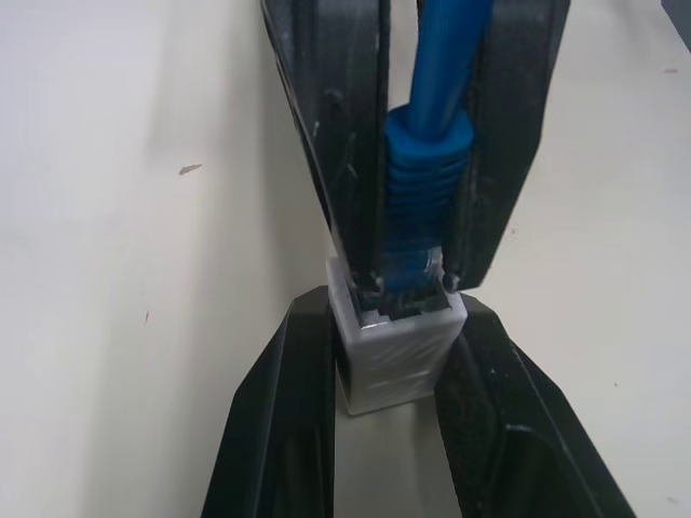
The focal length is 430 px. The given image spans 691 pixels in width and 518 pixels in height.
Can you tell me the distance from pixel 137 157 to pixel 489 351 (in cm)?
11.6

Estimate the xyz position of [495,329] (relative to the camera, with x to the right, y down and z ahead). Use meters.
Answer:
(0.026, 0.012, 0.074)

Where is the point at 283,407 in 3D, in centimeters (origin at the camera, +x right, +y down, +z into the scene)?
(-0.9, 2.1, 6.1)

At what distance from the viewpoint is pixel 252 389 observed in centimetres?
6.4

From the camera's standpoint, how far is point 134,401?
0.093 meters

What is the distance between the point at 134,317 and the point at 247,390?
54 mm

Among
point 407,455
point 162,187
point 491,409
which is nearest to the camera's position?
point 491,409

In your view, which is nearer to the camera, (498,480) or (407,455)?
(498,480)

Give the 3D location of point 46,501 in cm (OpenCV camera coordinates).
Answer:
(-6.0, 4.8, 8.4)

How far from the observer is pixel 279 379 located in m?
0.065

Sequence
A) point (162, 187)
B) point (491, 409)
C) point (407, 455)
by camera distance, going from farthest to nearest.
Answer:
point (162, 187), point (407, 455), point (491, 409)

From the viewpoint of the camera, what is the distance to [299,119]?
0.053 meters

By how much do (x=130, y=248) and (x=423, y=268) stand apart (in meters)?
0.085

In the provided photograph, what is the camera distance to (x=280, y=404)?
6.2cm

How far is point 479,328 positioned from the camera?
74mm

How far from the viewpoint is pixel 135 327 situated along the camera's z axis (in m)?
0.102

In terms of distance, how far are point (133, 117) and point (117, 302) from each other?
69 millimetres

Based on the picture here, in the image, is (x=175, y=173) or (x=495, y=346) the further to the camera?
(x=175, y=173)

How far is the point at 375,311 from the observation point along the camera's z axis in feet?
0.228

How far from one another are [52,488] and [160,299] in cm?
4.4

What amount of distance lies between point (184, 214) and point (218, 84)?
5.5 cm

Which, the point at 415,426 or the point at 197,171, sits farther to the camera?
the point at 197,171

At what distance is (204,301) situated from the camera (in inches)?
4.15
